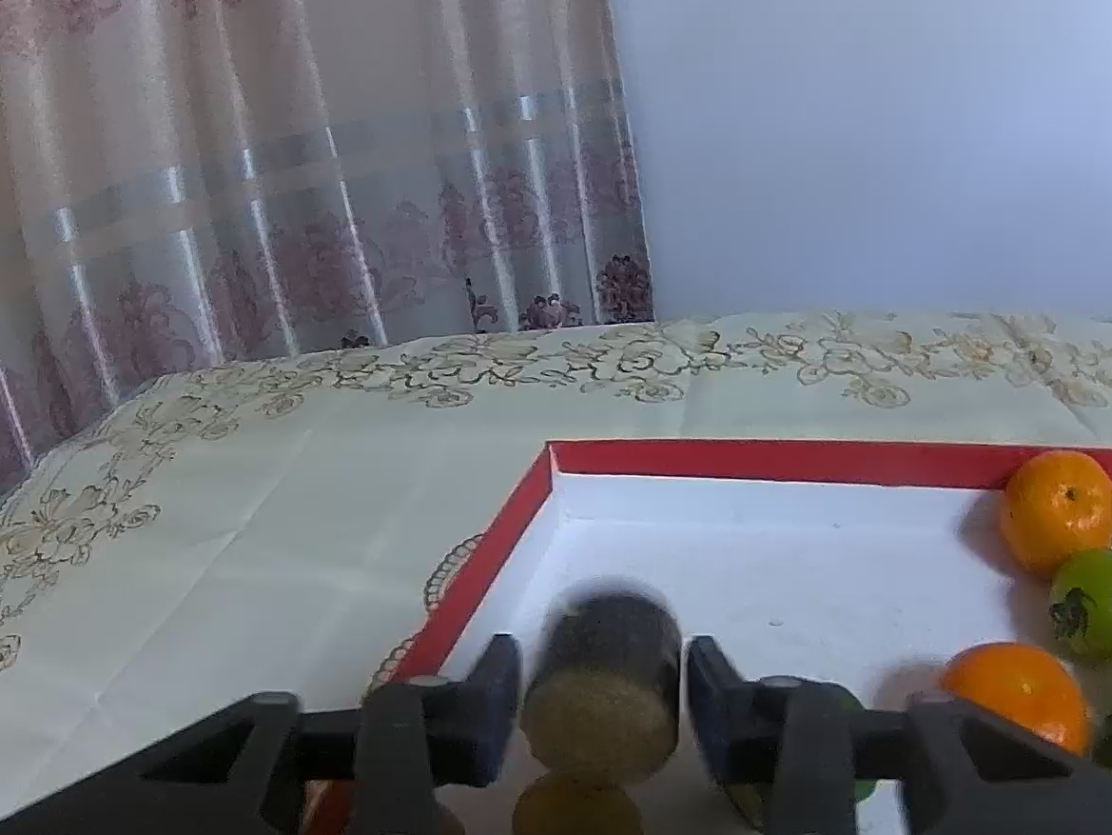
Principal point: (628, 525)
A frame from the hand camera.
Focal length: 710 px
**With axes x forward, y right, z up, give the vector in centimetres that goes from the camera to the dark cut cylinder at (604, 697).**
12.3, 0.0, -3.9

